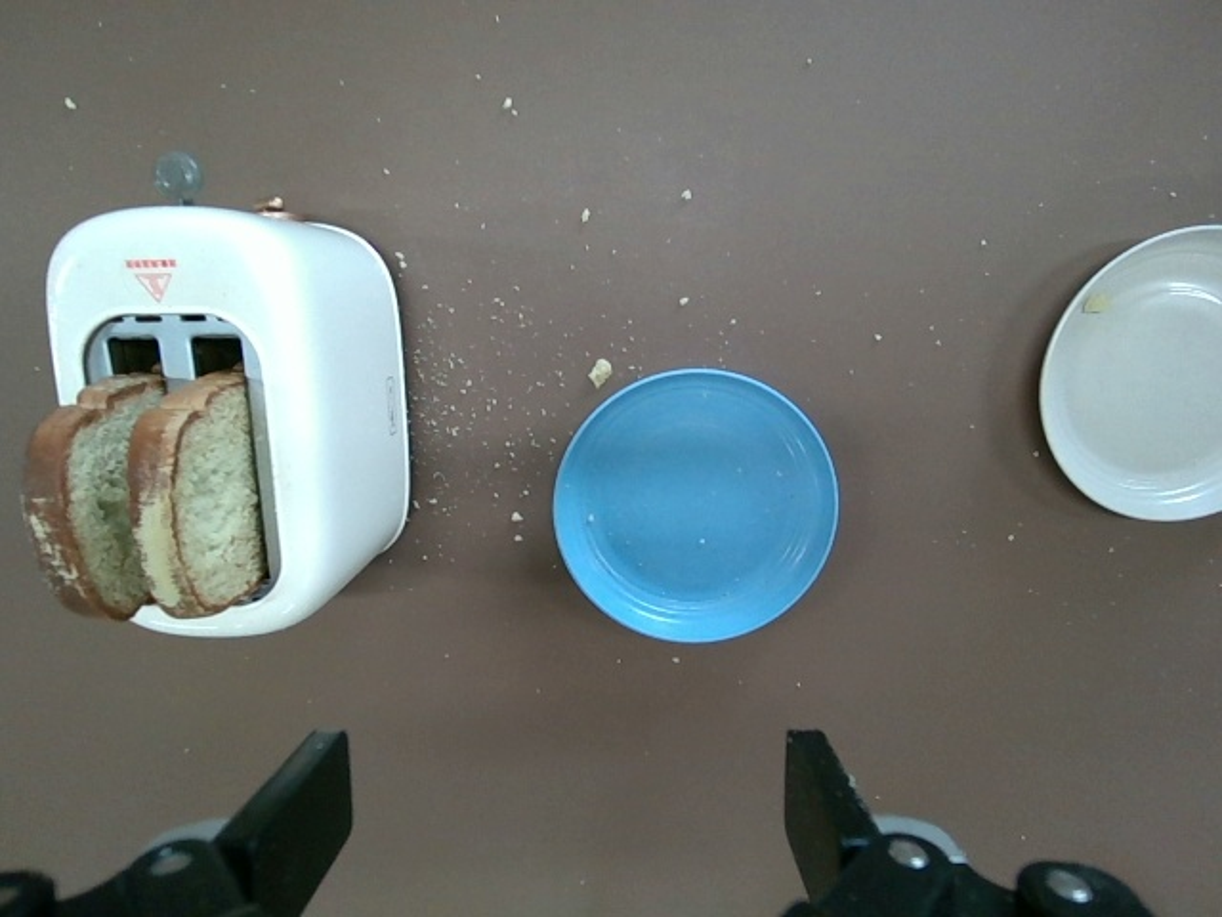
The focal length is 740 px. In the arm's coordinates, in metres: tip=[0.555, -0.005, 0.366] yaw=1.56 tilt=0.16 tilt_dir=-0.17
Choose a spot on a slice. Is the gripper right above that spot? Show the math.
Slice: pixel (73, 491)
Where the gripper would land: (615, 427)
Gap right in the image ≈ -0.223 m
Gap up in the image ≈ 0.019 m (measured in the arm's xy plane; from this camera angle, the point appears below the landing spot)
Image right, in the arm's axes = (cos(yaw), sin(yaw)) = (cos(1.56), sin(1.56)) = (0.011, 1.000)
Image up, in the arm's axes = (-sin(yaw), cos(yaw)) = (-1.000, 0.011)
Move = gap right × image right + gap up × image up = -0.223 × (0.011, 1.000) + 0.019 × (-1.000, 0.011) = (-0.021, -0.223) m
Goal = tip + move = (0.555, -0.005) + (-0.021, -0.223) = (0.534, -0.228) m
Length of the move = √((-0.021)² + (-0.223)²) = 0.224 m
Lined up (within 0.02 m)? 0.224 ≥ 0.02, so no
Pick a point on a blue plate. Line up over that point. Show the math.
Blue plate: pixel (697, 505)
Where the gripper would land: (615, 427)
Gap right in the image ≈ 0.058 m
Gap up in the image ≈ -0.059 m
Image right, in the arm's axes = (cos(yaw), sin(yaw)) = (cos(1.56), sin(1.56)) = (0.011, 1.000)
Image up, in the arm's axes = (-sin(yaw), cos(yaw)) = (-1.000, 0.011)
Move = gap right × image right + gap up × image up = 0.058 × (0.011, 1.000) + (-0.059) × (-1.000, 0.011) = (0.060, 0.057) m
Goal = tip + move = (0.555, -0.005) + (0.060, 0.057) = (0.615, 0.052) m
Length of the move = √(0.060² + 0.057²) = 0.083 m
Lined up before the move (within 0.02 m)? 0.083 ≥ 0.02, so no
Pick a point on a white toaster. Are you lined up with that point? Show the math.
White toaster: pixel (188, 291)
Where the gripper would land: (615, 427)
Gap right in the image ≈ -0.198 m
Gap up in the image ≈ 0.100 m
Image right, in the arm's axes = (cos(yaw), sin(yaw)) = (cos(1.56), sin(1.56)) = (0.011, 1.000)
Image up, in the arm's axes = (-sin(yaw), cos(yaw)) = (-1.000, 0.011)
Move = gap right × image right + gap up × image up = -0.198 × (0.011, 1.000) + 0.100 × (-1.000, 0.011) = (-0.102, -0.197) m
Goal = tip + move = (0.555, -0.005) + (-0.102, -0.197) = (0.453, -0.202) m
Length of the move = √((-0.102)² + (-0.197)²) = 0.222 m
Lined up (within 0.02 m)? 0.222 ≥ 0.02, so no
